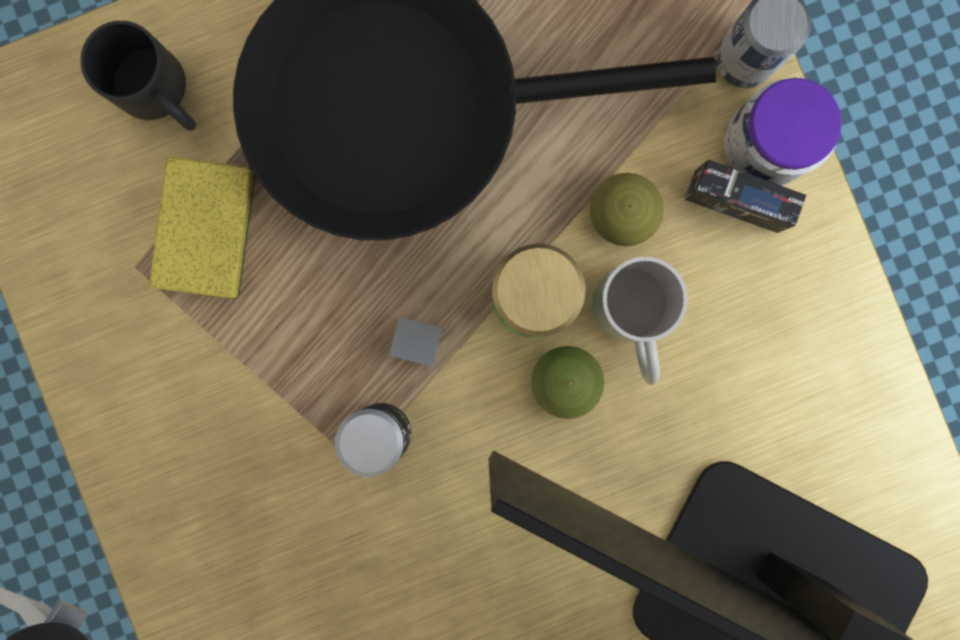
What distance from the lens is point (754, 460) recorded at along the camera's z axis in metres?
1.18

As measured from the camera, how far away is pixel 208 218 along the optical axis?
116.0cm

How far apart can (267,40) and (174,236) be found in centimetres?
18.6

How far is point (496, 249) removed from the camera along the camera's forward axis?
3.884 ft

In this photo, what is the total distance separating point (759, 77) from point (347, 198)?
0.37 metres

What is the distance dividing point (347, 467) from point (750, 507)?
0.36 meters

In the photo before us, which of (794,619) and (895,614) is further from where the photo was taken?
(895,614)

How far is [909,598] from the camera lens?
116.9 cm

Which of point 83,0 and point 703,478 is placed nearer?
point 703,478

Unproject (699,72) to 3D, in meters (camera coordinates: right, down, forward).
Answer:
(0.181, -0.204, 1.114)

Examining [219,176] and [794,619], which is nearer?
[794,619]

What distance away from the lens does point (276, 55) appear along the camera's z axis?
117.5 centimetres

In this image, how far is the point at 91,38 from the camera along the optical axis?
1.10m

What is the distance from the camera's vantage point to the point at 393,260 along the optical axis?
1184mm

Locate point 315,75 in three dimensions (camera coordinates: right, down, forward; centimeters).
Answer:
(-14.4, -21.4, 118.4)

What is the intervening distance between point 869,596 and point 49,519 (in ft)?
3.87

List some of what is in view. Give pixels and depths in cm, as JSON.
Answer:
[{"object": "box", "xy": [745, 197], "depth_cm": 111.6}]

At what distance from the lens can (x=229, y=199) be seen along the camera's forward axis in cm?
116.0
